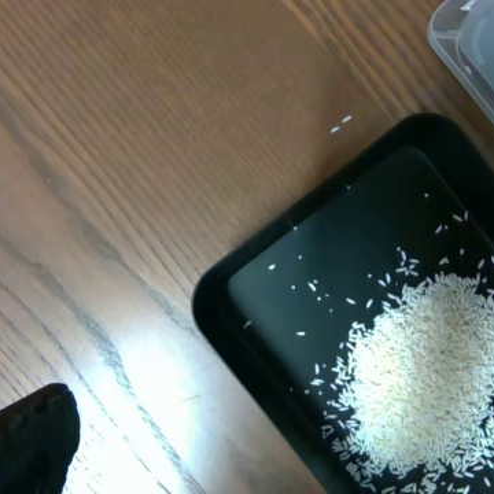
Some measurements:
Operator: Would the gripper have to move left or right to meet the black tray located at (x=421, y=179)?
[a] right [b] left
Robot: a
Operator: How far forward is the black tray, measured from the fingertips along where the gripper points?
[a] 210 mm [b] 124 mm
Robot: a
